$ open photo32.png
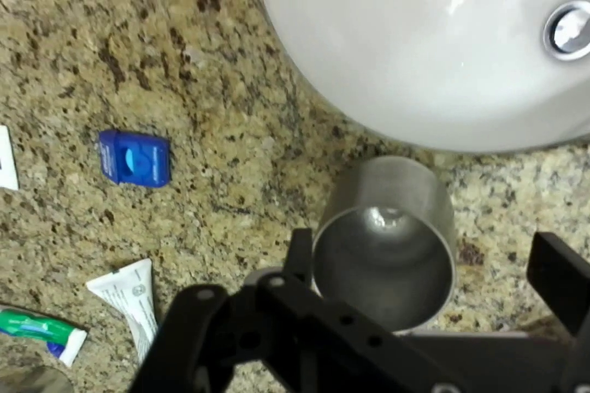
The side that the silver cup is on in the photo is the right.
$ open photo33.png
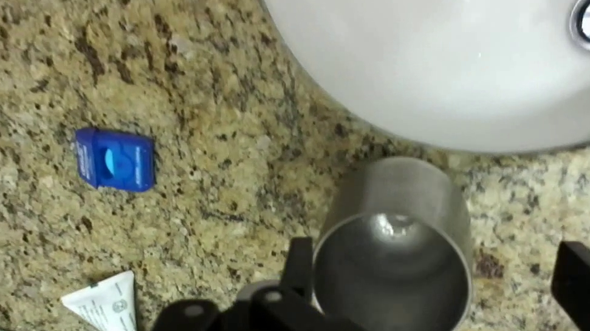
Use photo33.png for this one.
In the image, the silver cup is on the right.
